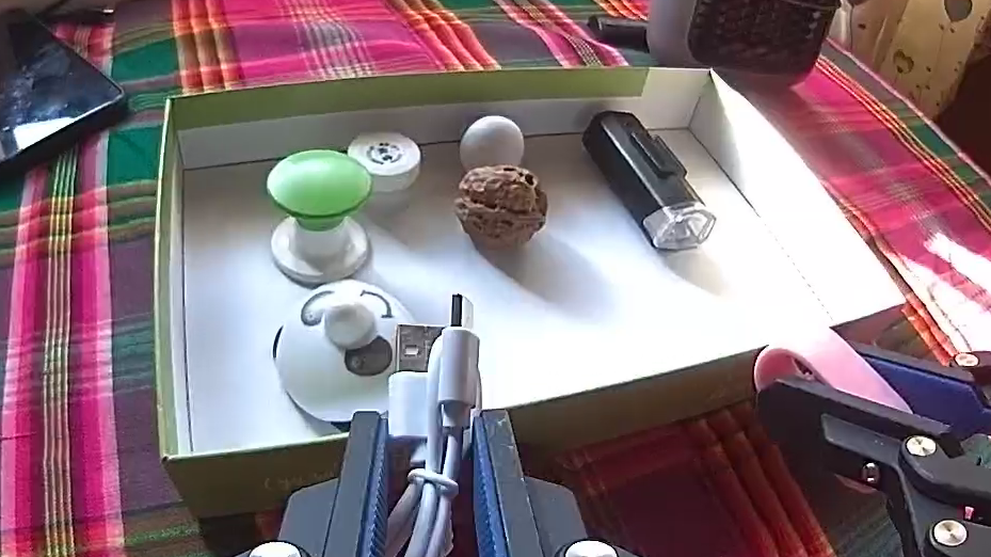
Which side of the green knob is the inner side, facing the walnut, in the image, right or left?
Right.

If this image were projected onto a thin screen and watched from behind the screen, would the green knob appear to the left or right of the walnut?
Right.

